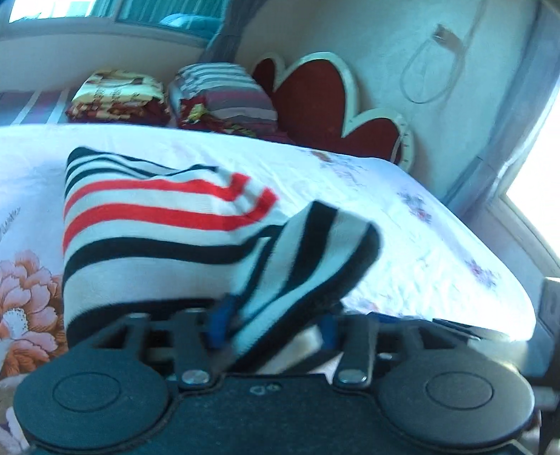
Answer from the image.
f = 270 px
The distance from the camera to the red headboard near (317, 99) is 56.5 inches.
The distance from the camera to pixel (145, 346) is 2.8 inches.
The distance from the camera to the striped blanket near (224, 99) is 48.7 inches.
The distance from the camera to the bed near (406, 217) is 23.9 inches.
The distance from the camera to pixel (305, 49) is 60.9 inches.
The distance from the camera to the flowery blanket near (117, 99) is 35.4 inches.
